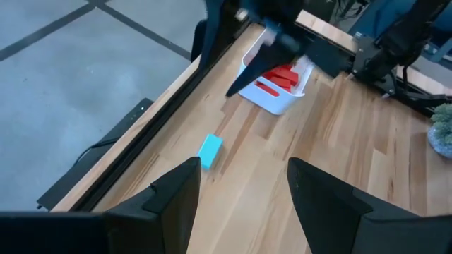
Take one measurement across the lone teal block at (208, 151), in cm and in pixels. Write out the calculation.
Actual size ≈ 3.1 cm
Endpoints: (200, 148), (217, 155)
Size in the image = √((217 - 200)² + (155 - 148)²) = 18 px
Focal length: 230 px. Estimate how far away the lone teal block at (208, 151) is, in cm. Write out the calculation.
Depth = focal length · actual size / size in the image = 230 · 3.1 / 18 = 39.6 cm
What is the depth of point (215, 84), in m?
0.504
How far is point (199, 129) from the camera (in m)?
0.439
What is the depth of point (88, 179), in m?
0.339
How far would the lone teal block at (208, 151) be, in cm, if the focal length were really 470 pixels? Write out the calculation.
Depth = focal length · actual size / size in the image = 470 · 3.1 / 18 = 80.9 cm
